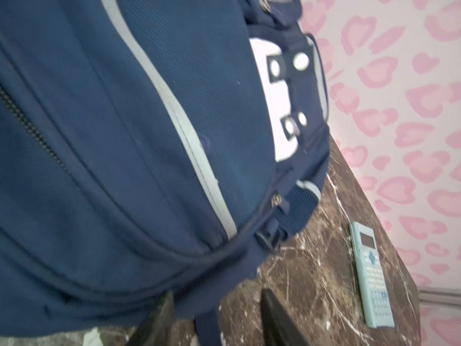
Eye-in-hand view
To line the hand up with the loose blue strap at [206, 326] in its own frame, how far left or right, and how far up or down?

left by 0.9 centimeters, then down by 10.6 centimeters

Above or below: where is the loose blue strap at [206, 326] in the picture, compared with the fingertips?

below

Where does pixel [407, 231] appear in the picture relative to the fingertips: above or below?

above

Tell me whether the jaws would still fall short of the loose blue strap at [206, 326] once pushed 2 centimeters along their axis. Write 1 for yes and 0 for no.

1

